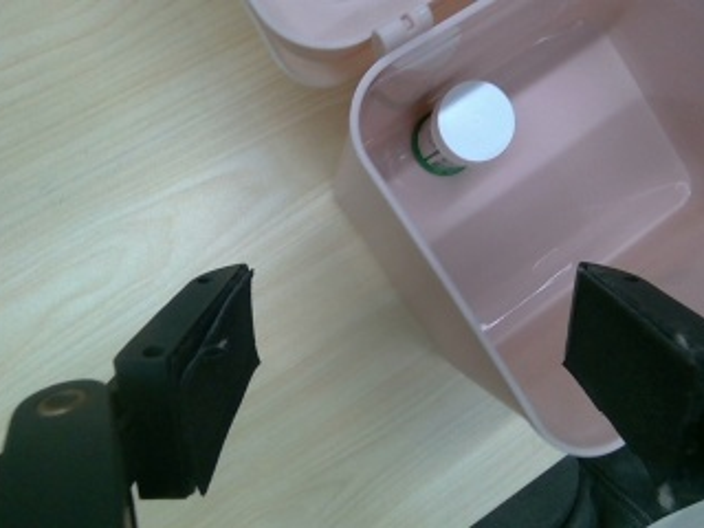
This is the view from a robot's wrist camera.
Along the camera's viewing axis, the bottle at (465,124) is 232 mm out.
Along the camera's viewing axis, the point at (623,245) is 303 mm out.
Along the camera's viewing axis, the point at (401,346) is 286 mm out.
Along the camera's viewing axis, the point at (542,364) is 251 mm out.
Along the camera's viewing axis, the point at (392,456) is 286 mm out.
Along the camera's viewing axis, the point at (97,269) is 263 mm out.
